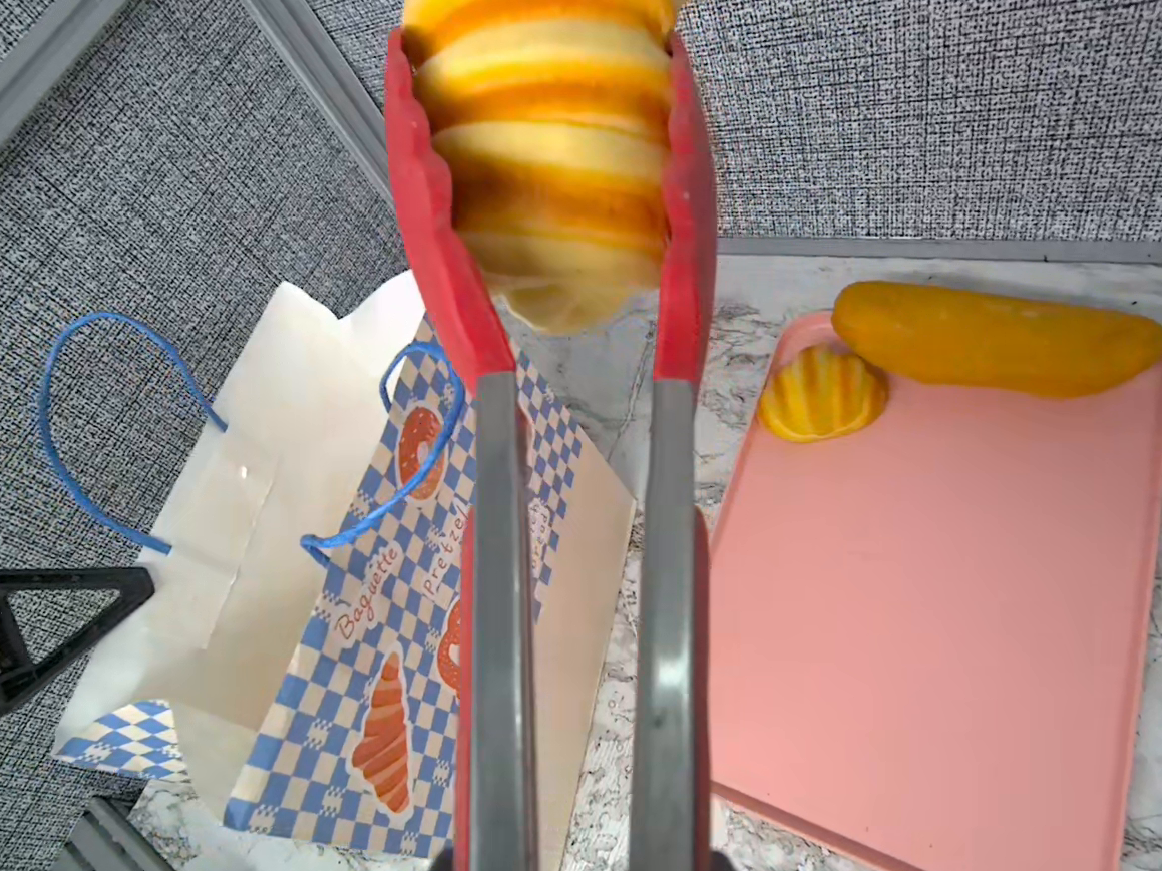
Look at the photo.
The ridged yellow roll seen at (823, 397) — how wide is it in reality in centimetres? Write numbers in words.
Seven centimetres
